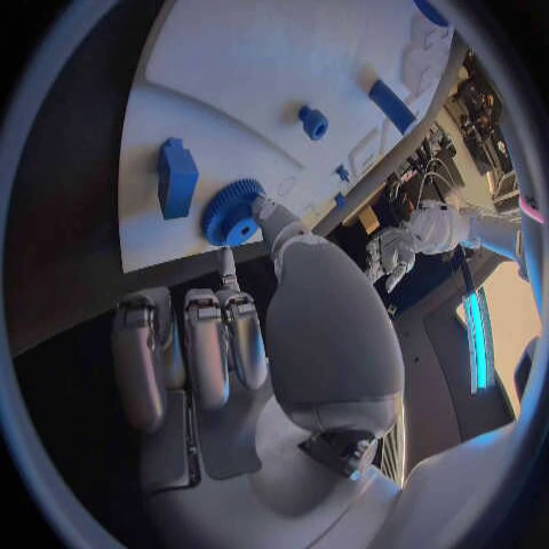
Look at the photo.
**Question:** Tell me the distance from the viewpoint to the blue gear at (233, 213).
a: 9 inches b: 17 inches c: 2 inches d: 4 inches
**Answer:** d

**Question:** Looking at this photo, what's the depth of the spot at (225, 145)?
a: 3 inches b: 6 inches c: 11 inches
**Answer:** a

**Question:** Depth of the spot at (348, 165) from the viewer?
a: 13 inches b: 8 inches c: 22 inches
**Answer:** b

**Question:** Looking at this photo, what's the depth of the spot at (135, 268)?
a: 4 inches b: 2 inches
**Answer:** a

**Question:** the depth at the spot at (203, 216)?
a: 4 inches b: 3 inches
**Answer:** a

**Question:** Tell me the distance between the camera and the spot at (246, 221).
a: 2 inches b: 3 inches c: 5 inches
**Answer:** c

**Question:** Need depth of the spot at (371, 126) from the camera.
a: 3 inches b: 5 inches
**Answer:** b

